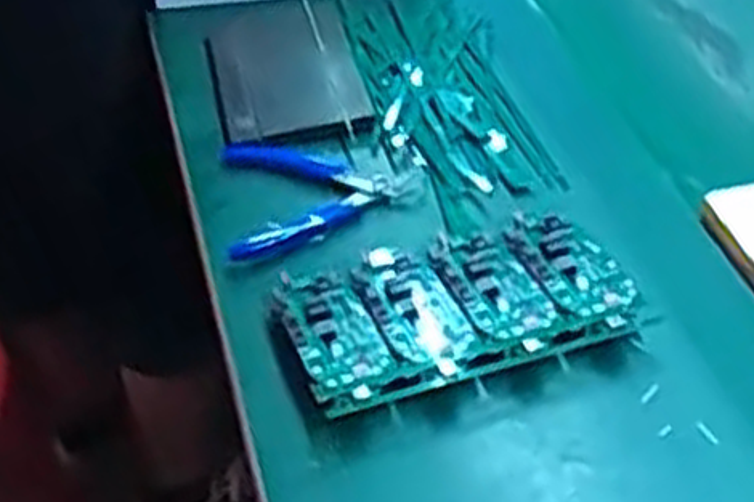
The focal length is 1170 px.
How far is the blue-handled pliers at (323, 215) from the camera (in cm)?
74.8
